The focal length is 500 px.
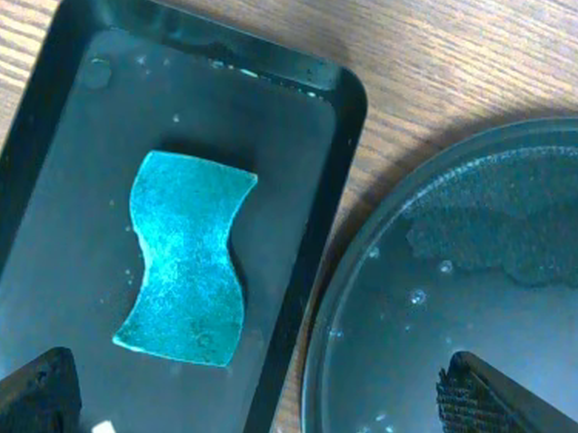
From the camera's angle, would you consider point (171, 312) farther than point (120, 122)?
No

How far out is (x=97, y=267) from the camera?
0.993 ft

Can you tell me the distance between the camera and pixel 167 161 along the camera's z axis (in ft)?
0.93

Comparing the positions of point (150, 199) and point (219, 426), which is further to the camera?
point (219, 426)

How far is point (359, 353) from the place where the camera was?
32.1 centimetres

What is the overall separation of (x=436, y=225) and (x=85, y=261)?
0.23 m

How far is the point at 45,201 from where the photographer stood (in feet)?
0.98

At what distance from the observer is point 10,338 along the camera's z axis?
29.2 centimetres

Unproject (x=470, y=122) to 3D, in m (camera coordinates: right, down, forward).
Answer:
(0.124, -0.065, 0.347)

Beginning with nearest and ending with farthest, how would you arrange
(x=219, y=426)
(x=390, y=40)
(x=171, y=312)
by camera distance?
(x=171, y=312), (x=219, y=426), (x=390, y=40)

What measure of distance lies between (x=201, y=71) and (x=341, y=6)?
10.6cm

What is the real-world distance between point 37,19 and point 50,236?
0.458ft

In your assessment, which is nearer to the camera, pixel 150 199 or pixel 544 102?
pixel 150 199

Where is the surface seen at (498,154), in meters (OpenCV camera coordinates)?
(0.141, -0.042, 0.343)

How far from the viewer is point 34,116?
0.28 metres

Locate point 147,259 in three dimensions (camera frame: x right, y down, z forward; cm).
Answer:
(-8.1, 2.4, 28.2)

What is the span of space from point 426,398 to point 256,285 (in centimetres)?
13.0

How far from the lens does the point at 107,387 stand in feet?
0.98

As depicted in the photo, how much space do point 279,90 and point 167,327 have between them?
0.17 meters

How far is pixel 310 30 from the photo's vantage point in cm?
33.4

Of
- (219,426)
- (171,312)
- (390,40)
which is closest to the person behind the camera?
(171,312)

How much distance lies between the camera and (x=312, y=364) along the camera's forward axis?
0.31 meters

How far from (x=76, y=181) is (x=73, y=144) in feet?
0.08
